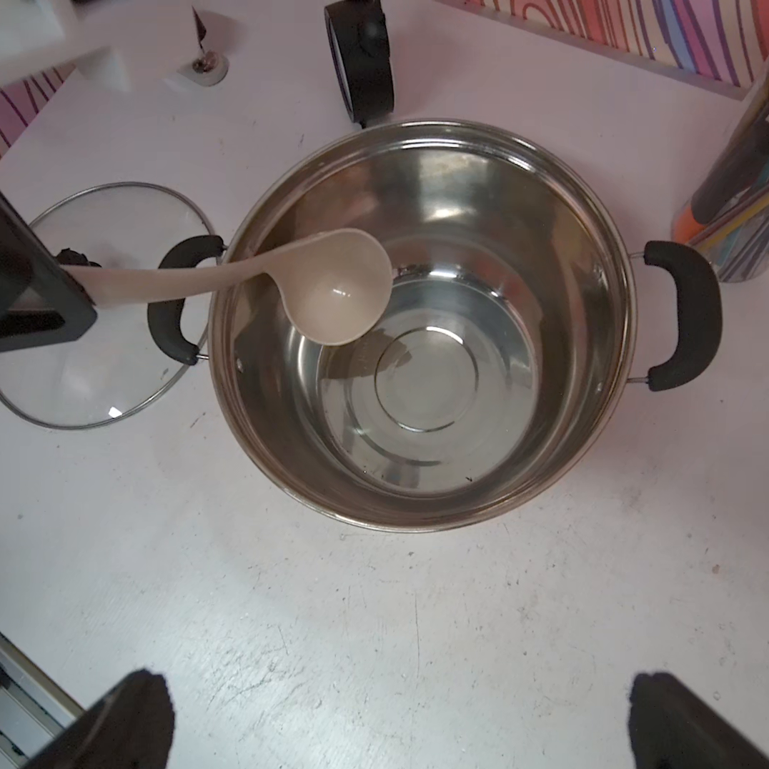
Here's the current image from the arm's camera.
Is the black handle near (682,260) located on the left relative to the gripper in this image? nope
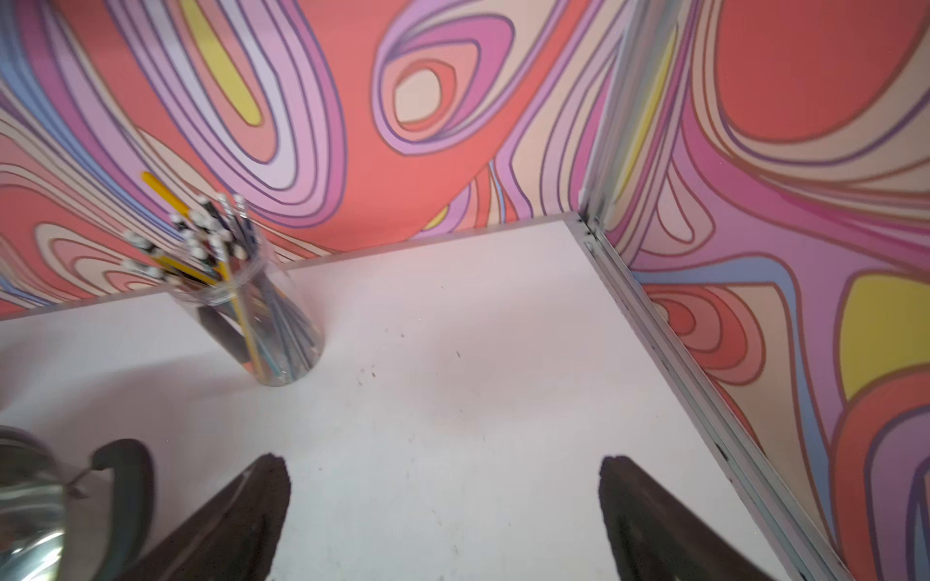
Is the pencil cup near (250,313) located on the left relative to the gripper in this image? yep
